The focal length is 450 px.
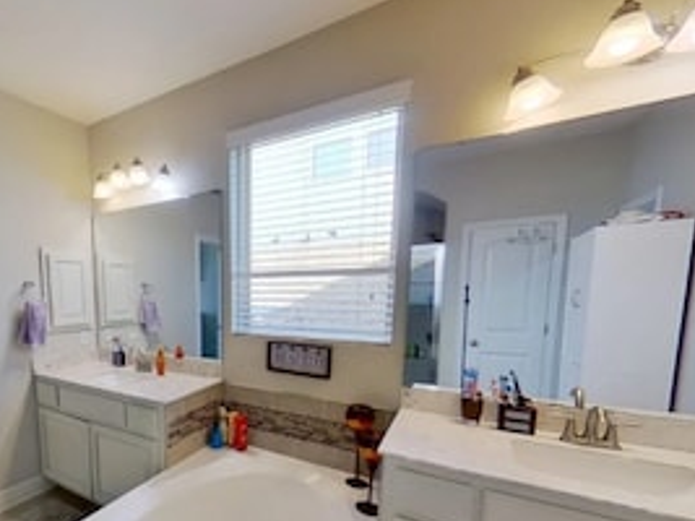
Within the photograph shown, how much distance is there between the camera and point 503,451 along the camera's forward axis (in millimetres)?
1611

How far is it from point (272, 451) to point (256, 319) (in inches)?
27.8

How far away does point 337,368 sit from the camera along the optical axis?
2.11 metres

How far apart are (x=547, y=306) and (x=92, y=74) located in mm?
2389

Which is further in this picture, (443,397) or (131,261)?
(131,261)

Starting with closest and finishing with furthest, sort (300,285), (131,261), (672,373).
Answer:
(672,373)
(300,285)
(131,261)

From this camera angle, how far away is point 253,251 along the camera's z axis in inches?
92.1

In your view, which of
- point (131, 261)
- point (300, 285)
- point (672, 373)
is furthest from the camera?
point (131, 261)

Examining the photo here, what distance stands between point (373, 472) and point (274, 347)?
776mm

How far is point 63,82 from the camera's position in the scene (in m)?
2.28

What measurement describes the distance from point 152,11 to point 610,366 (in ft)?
7.31

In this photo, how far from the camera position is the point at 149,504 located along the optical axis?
154 cm

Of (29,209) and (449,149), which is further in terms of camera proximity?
(29,209)

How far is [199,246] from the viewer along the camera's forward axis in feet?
8.15

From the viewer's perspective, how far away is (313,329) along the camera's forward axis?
218 centimetres

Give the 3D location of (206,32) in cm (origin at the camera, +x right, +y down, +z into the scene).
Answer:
(-70, -98, 208)

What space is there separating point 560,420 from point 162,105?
250 centimetres

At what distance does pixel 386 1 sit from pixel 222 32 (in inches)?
27.6

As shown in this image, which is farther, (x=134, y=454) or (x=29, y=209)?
(x=29, y=209)

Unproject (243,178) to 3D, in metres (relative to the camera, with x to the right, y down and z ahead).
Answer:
(-0.62, -0.39, 2.37)

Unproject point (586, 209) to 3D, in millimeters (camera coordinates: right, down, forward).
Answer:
(754, -128, 1873)

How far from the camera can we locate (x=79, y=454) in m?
2.17

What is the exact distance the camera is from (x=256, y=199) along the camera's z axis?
234 centimetres
